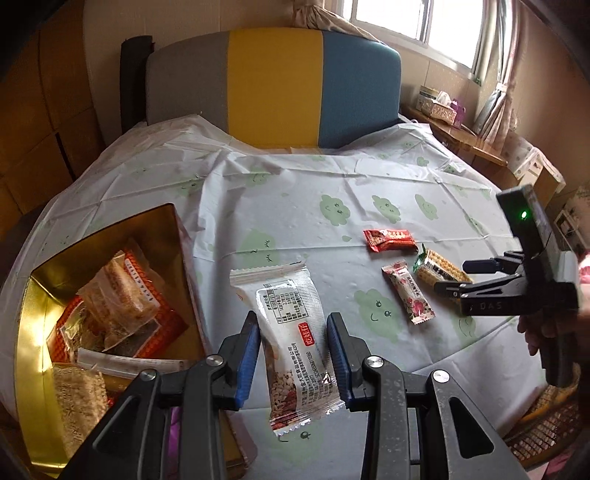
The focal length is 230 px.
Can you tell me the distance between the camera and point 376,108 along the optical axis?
0.767 m

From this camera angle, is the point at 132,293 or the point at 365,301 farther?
the point at 365,301

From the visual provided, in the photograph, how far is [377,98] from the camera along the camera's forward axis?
0.738 meters

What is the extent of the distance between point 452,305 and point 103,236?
44.6 cm

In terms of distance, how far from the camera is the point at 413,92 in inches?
36.85

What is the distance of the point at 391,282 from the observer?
0.247 metres

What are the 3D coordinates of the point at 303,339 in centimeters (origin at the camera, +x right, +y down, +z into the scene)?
(0.5, 3.8, 10.1)

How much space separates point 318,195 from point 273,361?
11.11 inches

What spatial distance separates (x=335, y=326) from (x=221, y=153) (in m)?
0.445

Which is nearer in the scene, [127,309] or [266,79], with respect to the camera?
[127,309]

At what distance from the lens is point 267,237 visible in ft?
0.889

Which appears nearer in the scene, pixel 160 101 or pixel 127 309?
pixel 127 309

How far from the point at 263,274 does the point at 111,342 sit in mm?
170

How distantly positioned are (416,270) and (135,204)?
435 millimetres

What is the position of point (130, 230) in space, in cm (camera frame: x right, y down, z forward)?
(-20.1, -3.4, 22.6)

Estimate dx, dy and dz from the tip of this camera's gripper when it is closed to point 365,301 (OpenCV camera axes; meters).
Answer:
(0.077, 0.011, 0.099)

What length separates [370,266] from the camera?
0.260 meters

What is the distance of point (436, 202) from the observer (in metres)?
0.372

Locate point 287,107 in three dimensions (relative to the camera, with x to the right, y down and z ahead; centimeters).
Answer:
(-2.3, -59.3, 75.0)

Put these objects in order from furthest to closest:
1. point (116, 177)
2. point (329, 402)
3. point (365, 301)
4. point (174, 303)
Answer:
1. point (116, 177)
2. point (365, 301)
3. point (174, 303)
4. point (329, 402)

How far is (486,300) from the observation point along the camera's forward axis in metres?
0.136

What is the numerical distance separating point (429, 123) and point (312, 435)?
1207 mm

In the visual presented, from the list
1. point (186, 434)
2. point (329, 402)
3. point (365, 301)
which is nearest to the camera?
point (186, 434)

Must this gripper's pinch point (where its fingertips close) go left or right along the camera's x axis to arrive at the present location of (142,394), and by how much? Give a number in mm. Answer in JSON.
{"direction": "left", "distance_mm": 47}

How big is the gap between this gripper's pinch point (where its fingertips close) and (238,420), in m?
0.107

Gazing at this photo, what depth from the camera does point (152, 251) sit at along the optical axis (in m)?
0.247

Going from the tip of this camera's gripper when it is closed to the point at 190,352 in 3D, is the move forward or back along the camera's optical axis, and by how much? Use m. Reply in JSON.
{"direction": "forward", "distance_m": 0.048}
